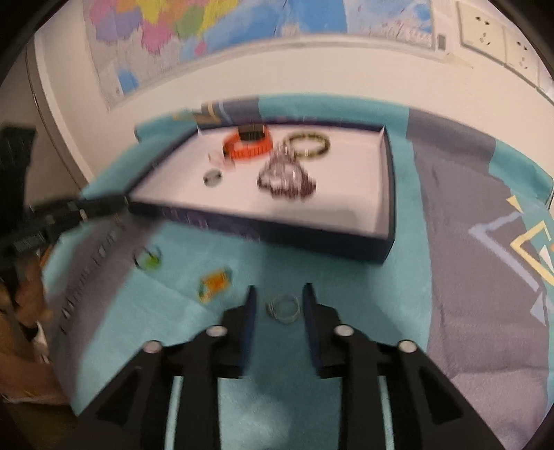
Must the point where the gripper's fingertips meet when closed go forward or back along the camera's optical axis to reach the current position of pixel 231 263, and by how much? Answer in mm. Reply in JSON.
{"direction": "forward", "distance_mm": 32}

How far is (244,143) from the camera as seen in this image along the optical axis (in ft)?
0.926

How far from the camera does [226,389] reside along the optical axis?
0.337ft

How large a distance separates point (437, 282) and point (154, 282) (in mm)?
228

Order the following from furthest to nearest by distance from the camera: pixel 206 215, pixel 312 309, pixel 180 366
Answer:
pixel 206 215 → pixel 312 309 → pixel 180 366

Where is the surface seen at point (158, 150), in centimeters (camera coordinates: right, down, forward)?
(-24.7, -18.3, 35.9)

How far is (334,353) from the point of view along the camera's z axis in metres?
0.068

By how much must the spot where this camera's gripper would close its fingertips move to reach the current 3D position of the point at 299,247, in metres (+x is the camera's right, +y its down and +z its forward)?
(0.014, -0.030, 0.026)

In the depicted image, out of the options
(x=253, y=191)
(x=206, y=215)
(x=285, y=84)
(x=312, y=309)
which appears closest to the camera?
(x=312, y=309)

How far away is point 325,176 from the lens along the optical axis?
0.209 meters

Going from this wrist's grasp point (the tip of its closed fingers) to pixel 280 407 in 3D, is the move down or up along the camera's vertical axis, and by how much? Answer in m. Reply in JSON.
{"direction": "down", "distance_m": 0.059}

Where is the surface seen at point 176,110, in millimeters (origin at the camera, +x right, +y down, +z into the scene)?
(-250, -316, 407)

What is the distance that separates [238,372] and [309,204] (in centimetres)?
15.2

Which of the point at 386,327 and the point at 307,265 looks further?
the point at 307,265

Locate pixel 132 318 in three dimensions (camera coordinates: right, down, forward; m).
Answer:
(-0.124, 0.068, 0.140)

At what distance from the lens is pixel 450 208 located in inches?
6.21

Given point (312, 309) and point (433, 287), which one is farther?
point (433, 287)

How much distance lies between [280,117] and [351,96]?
12.8 cm

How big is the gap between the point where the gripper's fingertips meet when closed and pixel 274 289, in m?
0.014

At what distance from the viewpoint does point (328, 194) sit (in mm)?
192

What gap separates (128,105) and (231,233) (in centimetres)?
64.7

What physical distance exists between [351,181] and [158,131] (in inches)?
20.43

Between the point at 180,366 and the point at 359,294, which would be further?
the point at 359,294

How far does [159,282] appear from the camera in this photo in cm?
16.0

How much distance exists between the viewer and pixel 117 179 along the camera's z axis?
1.063 feet

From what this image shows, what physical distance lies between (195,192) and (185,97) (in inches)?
13.10

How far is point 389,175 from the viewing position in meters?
0.164
